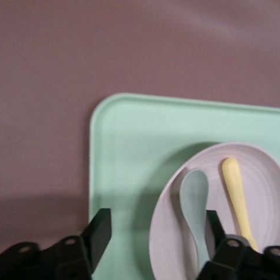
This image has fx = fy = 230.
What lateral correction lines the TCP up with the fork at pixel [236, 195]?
right by 8.4 cm
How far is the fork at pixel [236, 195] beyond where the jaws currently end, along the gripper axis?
about 9.6 cm
